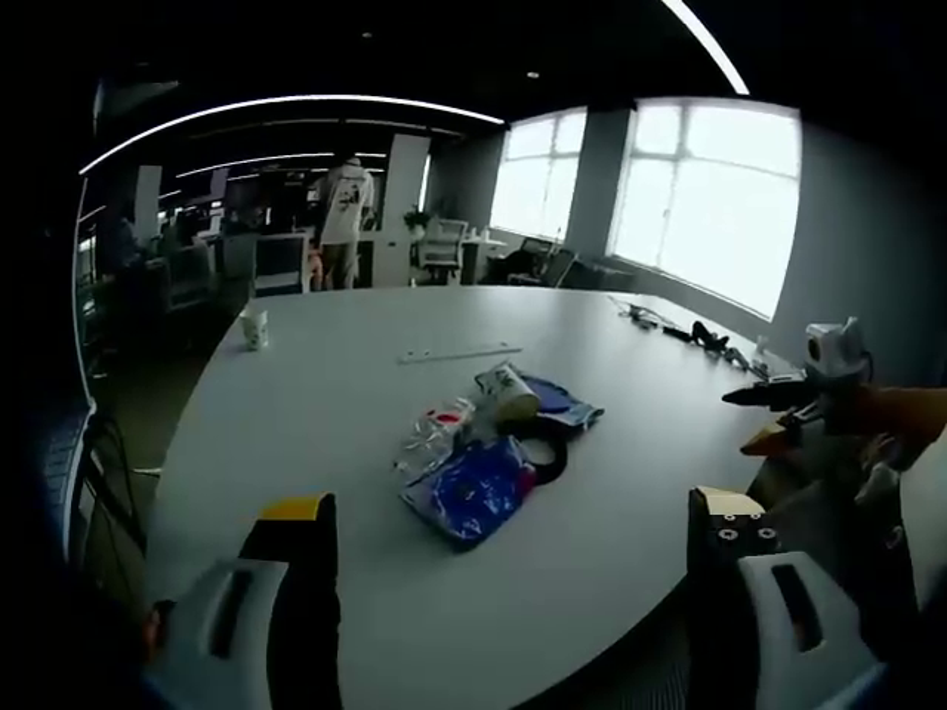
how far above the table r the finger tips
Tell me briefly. The tool tip's height over the table is 0.191 m.
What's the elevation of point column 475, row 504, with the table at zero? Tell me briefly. Relative to the table, the height of point column 475, row 504 is 0.019 m.
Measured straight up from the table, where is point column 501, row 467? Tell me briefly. Point column 501, row 467 is 0.029 m above the table.
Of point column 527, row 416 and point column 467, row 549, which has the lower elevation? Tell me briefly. The one that's lower is point column 467, row 549.
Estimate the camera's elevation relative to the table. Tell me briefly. The camera is 0.291 m above the table.
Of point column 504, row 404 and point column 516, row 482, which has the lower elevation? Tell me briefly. Of point column 504, row 404 and point column 516, row 482, point column 516, row 482 is lower.
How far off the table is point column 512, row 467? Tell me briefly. Measured up from the table, point column 512, row 467 is at 0.029 m.
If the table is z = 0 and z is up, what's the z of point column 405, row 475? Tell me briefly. Measured up from the table, point column 405, row 475 is at 0.000 m.
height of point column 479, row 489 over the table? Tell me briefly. Measured up from the table, point column 479, row 489 is at 0.024 m.
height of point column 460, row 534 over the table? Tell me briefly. Relative to the table, the height of point column 460, row 534 is 0.019 m.
